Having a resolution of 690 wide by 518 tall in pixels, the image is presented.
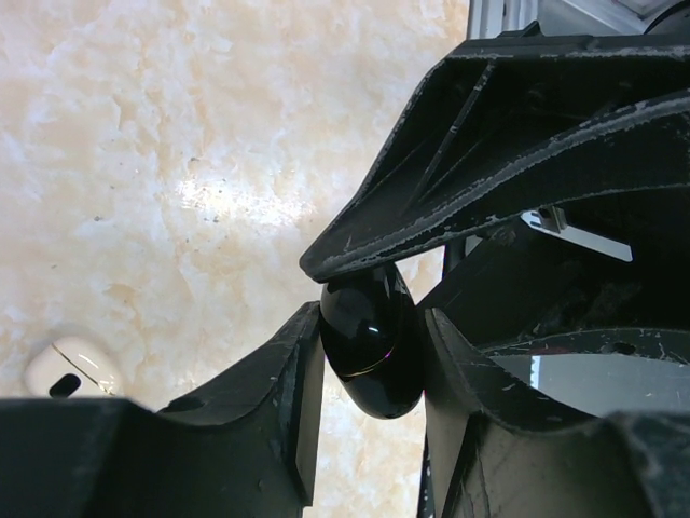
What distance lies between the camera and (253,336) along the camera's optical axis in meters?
0.39

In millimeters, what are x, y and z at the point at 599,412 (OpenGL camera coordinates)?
(295, -178, -519)

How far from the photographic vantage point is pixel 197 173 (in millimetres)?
382

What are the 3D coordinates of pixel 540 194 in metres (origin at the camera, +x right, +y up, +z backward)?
(0.045, 0.015, -0.105)

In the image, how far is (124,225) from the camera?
0.36m

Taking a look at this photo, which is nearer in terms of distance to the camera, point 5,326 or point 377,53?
point 5,326

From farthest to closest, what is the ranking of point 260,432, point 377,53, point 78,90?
point 377,53, point 78,90, point 260,432

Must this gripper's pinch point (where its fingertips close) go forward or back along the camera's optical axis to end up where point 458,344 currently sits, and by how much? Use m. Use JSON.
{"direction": "back", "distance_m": 0.043}

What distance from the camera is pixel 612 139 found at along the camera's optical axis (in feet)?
0.29

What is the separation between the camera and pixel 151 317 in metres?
0.36

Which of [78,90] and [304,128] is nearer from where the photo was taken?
[78,90]

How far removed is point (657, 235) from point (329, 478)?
1.140 feet

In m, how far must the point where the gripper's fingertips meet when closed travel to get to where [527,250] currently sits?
0.07

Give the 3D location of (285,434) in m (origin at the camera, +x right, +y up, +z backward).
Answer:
(-0.011, -0.032, -0.086)

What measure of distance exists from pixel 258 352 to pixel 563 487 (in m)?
0.07

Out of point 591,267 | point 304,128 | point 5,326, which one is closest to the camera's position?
point 591,267

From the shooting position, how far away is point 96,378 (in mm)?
321

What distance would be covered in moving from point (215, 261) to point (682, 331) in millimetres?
326

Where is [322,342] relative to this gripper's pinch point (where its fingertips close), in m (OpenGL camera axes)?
(-0.015, -0.004, 0.016)

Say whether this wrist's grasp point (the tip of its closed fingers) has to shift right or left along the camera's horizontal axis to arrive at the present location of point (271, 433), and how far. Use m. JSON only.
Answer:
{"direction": "left", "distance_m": 0.020}

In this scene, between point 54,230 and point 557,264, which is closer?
point 557,264

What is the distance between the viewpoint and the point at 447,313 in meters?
0.17

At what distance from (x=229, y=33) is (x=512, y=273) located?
0.35 m

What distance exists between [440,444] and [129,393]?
0.31 m

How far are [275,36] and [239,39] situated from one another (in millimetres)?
33

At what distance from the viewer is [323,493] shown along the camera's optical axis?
39.5cm

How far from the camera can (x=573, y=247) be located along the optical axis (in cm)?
15.9
